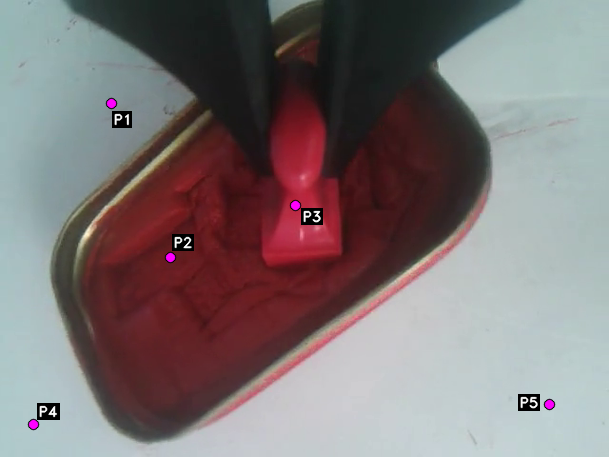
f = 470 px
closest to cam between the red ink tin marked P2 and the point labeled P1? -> the red ink tin marked P2
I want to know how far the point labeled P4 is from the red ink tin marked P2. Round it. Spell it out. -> nine centimetres
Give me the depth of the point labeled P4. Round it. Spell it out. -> sixteen centimetres
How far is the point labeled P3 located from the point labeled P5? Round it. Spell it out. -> eleven centimetres
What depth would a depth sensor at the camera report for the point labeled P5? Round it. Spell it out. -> fifteen centimetres
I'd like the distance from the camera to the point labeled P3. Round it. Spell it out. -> ten centimetres
